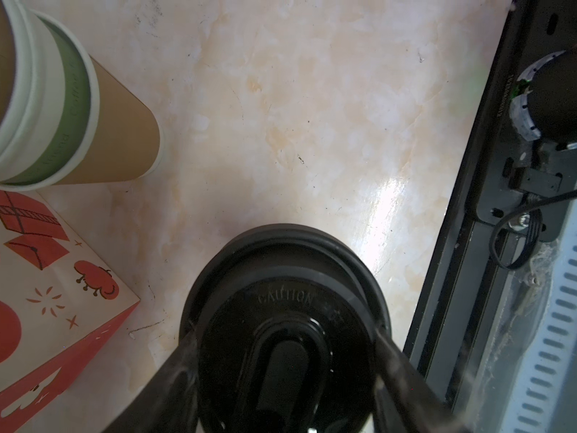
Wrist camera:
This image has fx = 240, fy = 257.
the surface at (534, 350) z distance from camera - 21.6 cm
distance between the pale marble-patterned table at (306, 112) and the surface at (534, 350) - 27.2 cm
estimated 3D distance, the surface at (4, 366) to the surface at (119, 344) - 11.6 cm
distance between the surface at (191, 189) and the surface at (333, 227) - 12.9 cm
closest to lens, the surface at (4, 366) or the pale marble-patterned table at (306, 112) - the surface at (4, 366)
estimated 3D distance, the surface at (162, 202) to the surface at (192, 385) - 16.5 cm
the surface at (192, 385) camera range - 8.5 cm
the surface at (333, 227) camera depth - 21.4 cm
